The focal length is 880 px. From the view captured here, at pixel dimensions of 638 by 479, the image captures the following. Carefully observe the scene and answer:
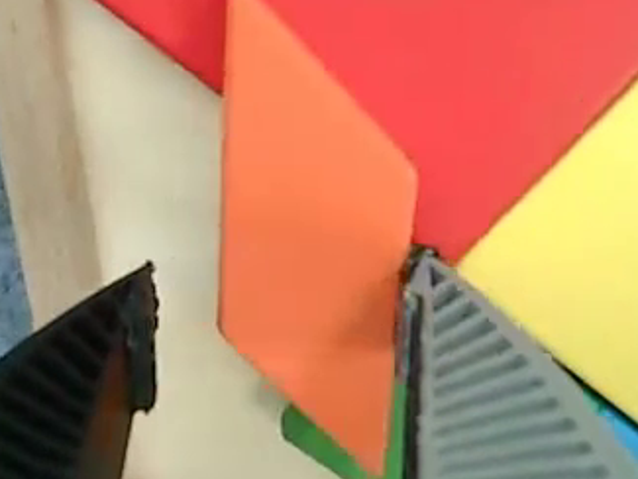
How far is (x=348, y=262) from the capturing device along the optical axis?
12.6 centimetres

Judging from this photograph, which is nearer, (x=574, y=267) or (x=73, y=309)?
(x=73, y=309)

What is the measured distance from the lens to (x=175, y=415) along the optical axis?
150 mm

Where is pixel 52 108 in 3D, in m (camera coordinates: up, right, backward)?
(0.018, -0.037, -0.119)

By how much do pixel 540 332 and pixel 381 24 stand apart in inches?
2.09

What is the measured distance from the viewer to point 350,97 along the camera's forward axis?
12.0 cm

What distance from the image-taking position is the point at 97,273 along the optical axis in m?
0.134

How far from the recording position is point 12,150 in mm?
121

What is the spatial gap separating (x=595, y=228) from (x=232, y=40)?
0.194ft

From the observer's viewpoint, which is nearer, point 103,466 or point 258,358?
point 103,466

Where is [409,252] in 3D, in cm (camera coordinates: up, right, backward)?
(-0.2, 1.2, -12.7)

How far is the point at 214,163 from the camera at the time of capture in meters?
0.133

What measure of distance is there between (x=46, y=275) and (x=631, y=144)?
0.085 m

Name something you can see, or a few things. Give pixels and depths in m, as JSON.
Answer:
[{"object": "flat orange parallelogram", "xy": [315, 205], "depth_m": 0.122}, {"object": "square wooden tray", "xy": [0, 87], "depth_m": 0.117}, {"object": "large red triangle", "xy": [523, 30], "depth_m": 0.120}]

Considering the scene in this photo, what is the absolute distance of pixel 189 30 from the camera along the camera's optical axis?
4.56 inches

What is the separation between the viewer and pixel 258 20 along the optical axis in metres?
0.113

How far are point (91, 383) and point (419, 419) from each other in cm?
3.7
